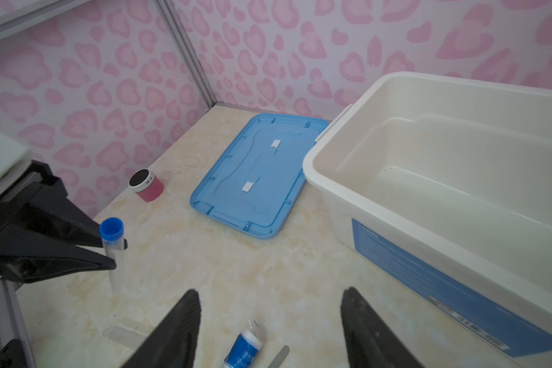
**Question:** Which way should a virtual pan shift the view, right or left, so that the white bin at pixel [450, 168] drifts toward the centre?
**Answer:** Right.

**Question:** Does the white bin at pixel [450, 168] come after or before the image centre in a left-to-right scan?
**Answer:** After.

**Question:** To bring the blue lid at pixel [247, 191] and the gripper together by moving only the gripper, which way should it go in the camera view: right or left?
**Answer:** Left.

